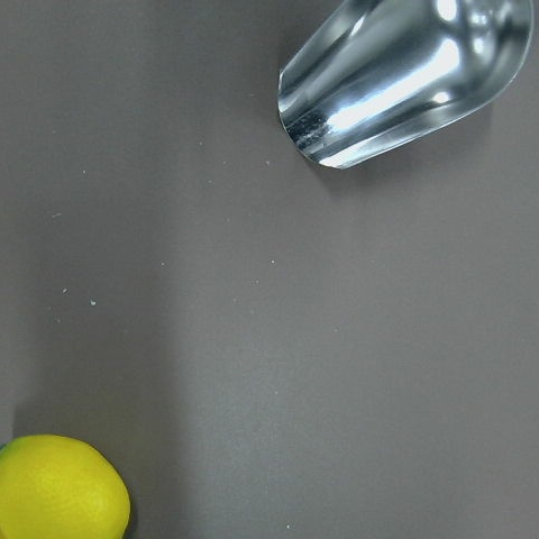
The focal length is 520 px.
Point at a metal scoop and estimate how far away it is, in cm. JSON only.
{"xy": [392, 70], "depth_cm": 30.2}
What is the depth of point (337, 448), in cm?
34.8
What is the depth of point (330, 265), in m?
0.336
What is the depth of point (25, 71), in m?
0.319
